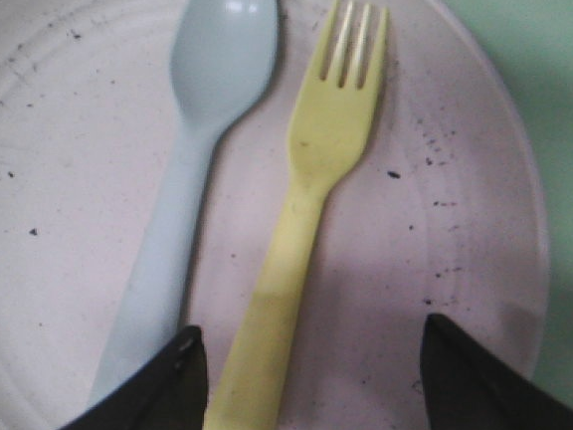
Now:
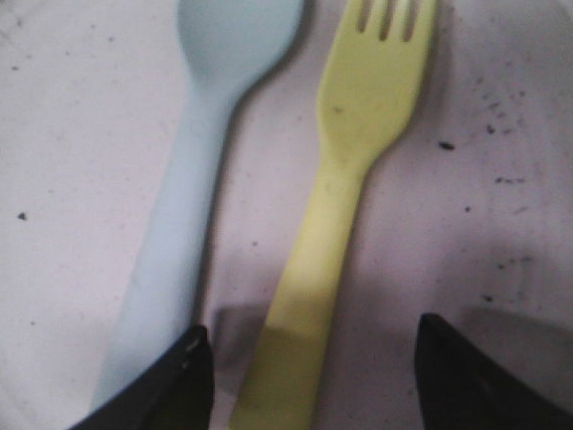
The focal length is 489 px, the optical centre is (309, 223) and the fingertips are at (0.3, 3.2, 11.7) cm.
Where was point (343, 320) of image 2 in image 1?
[307, 320]
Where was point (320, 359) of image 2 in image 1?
[287, 353]
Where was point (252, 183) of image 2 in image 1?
[231, 204]
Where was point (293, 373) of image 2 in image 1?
[265, 365]
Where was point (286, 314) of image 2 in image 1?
[258, 316]
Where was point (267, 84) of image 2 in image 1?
[245, 122]
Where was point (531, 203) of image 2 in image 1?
[461, 223]
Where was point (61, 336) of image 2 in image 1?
[66, 336]
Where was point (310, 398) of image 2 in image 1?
[279, 386]
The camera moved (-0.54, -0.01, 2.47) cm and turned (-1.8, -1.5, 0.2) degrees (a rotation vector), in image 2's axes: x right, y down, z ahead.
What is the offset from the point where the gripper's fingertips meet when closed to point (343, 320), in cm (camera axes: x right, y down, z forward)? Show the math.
Same point in image 1: (307, 320)
Lens distortion: small
Corrected for the turn = (307, 320) rotated by (1.8, 1.5, -0.2) degrees = (320, 304)
Disparity in x = 320 - 343 = -23 px
Pixels from centre = 320 - 309 = 11 px
Depth = (focal length * move right - pixels from centre * move ahead) / disparity = (489 * (-0.54) - 11 * 2.47) / (-23) = (-264.06 - 27.17) / (-23) = -291.23 / (-23) = 12.7 cm
Right of the camera = (x - centre x) * depth / focal length = (343 - 309) * 12.7 / 489 = 0.9 cm
Down from the camera = (y - centre y) * depth / focal length = (320 - 223) * 12.7 / 489 = 2.5 cm
Offset = (right, down, depth) - fingertips = (0.9, 2.5, 12.7) - (0.3, 3.2, 11.7) = (0.6, -0.7, 1.0) cm
Between the fingers? maybe
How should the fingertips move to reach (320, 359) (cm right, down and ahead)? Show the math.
Same point in image 1: (287, 353)
Lens distortion: small
Corrected for the turn = (287, 353) rotated by (1.8, 1.5, -0.2) degrees = (300, 337)
Disparity in y = 337 - 359 = -22 px
Pixels from centre = 337 - 223 = 114 px
Depth = (focal length * move down - pixels from centre * move ahead) / disparity = (489 * (-0.01) - 114 * 2.47) / (-22) = (-4.89 - 281.58) / (-22) = -286.47 / (-22) = 13.0 cm
Right of the camera = (x - centre x) * depth / focal length = (320 - 309) * 13.0 / 489 = 0.3 cm
Down from the camera = (y - centre y) * depth / focal length = (359 - 223) * 13.0 / 489 = 3.6 cm
Offset = (right, down, depth) - fingertips = (0.3, 3.6, 13.0) - (0.3, 3.2, 11.7) = (0.0, 0.4, 1.3) cm
Between the fingers? maybe
